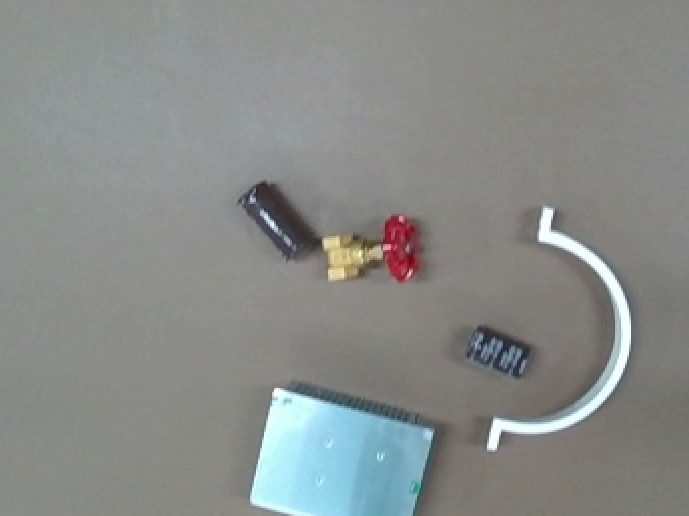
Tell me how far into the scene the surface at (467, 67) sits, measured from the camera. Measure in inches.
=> It's about 23.9 inches away.
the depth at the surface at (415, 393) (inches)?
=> Looks like 25.1 inches.
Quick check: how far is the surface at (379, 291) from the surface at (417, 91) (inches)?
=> Roughly 6.4 inches in a straight line.
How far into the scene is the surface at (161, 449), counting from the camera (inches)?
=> Somewhere near 26.6 inches.
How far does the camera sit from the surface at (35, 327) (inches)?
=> 26.9 inches from the camera.
